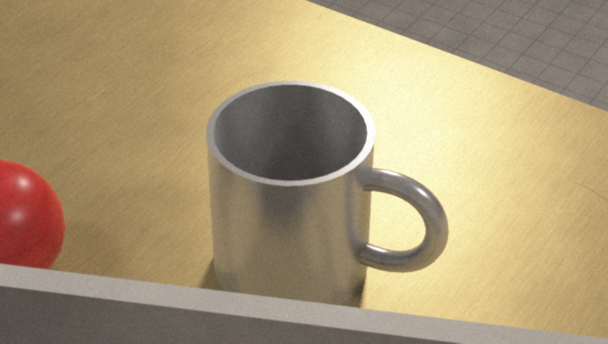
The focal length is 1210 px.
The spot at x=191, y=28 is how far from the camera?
69.9 cm.
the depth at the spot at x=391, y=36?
69.4 cm.
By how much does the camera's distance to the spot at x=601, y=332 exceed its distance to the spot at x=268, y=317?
9.5 cm.
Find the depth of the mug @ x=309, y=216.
48.9 cm.
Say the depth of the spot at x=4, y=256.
50.4 cm.
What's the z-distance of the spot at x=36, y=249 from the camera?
51.2 cm.
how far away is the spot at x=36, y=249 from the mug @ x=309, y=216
11.9 cm.
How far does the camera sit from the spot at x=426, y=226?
50.1 cm.
